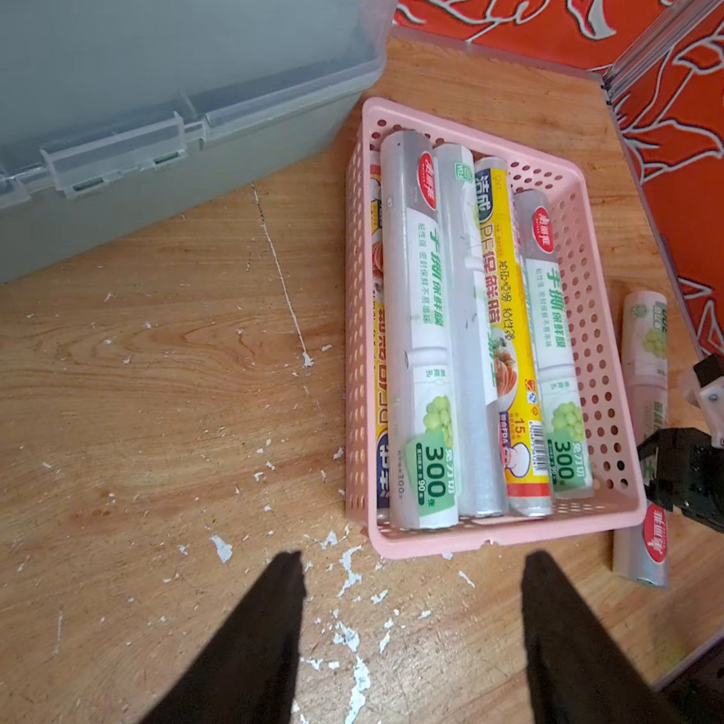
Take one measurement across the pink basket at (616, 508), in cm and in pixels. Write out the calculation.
Physical size ≈ 33.7 cm
Edges: (445, 120), (500, 543)
Size in the image = sqrt((500 - 445)^2 + (543 - 120)^2) = 427 px
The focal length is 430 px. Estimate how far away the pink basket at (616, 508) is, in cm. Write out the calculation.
Distance = focal length * physical size / size in the image = 430 * 33.7 / 427 = 33.9 cm
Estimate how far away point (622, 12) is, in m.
0.659
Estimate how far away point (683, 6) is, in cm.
66.1
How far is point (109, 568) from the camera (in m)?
0.275
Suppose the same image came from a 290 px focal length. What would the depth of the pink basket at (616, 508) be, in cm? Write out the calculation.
Distance = focal length * physical size / size in the image = 290 * 33.7 / 427 = 22.9 cm
